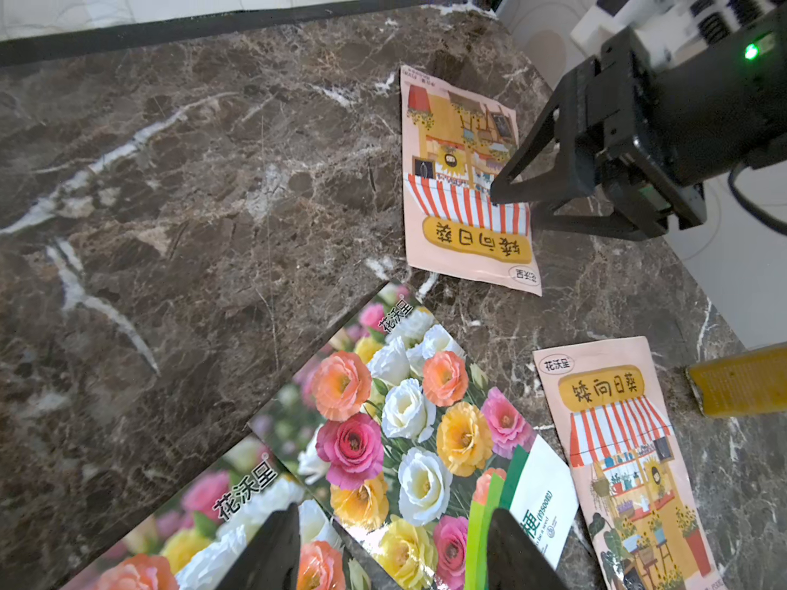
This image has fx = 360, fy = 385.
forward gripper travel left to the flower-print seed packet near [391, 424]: 0.086 meters.
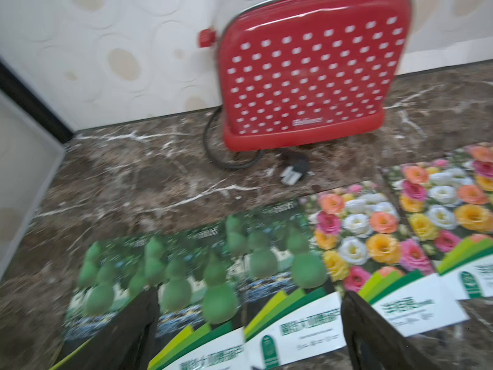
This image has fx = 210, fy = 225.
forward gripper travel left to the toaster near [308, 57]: 0.229 meters.
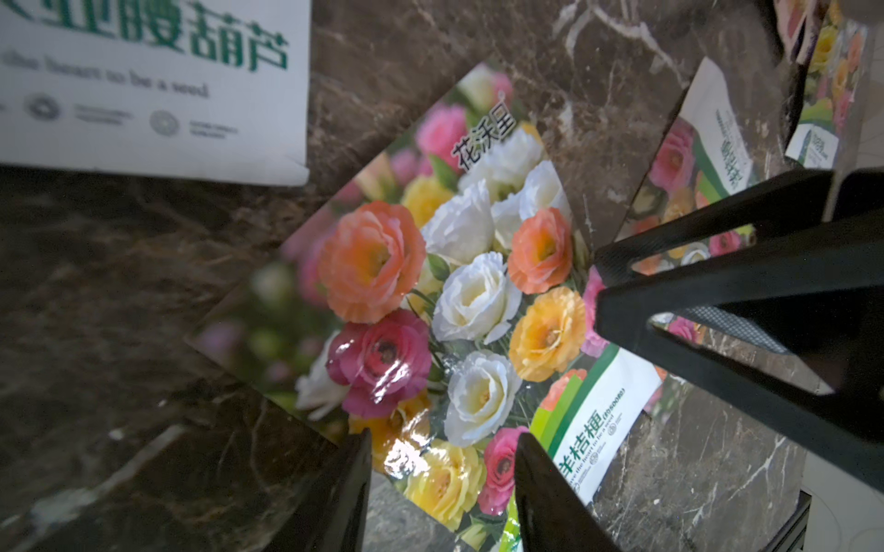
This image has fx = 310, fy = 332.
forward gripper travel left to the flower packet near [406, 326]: 0.020 meters.
